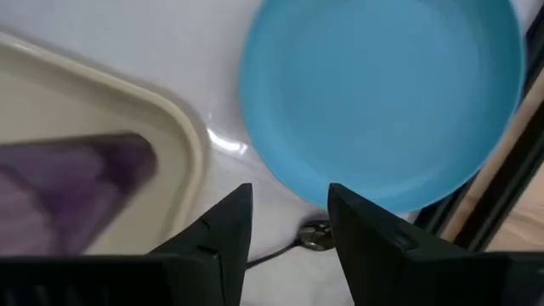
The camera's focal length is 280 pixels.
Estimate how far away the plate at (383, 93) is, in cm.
27.3
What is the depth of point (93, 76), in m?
0.254
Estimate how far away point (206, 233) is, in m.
0.067
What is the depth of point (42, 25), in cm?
26.4
